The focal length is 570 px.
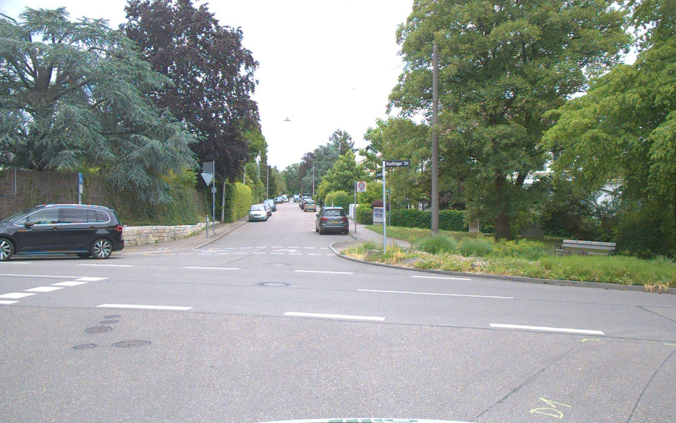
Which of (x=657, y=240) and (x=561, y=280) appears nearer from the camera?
(x=561, y=280)

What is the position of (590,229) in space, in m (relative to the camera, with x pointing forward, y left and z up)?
(33.96, -14.73, -1.22)

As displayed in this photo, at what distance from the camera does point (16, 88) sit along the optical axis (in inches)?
952

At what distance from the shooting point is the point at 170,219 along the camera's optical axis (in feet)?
103

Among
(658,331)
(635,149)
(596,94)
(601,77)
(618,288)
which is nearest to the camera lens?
(658,331)

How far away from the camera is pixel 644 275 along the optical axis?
1385 centimetres

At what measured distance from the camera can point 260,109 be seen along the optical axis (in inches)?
1866

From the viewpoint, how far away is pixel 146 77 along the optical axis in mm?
30194

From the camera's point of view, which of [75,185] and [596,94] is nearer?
[596,94]

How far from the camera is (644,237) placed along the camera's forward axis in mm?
25487

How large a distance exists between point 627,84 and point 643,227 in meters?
10.9

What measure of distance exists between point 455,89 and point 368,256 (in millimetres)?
12689

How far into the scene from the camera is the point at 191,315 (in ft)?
26.6

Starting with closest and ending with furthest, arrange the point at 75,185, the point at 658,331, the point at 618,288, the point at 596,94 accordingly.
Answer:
1. the point at 658,331
2. the point at 618,288
3. the point at 596,94
4. the point at 75,185

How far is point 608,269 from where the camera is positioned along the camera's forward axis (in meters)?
14.0

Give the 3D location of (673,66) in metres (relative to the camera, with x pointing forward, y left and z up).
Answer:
(16.54, -9.60, 3.91)

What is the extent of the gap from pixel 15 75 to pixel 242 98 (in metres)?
20.3

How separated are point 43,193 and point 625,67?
76.1 feet

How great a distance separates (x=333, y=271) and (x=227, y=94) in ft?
114

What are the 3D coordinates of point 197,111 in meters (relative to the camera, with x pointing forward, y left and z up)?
(41.62, 10.70, 6.71)

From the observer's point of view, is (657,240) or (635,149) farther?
(657,240)

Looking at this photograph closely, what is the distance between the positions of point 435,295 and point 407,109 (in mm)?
21273

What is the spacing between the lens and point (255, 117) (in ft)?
146
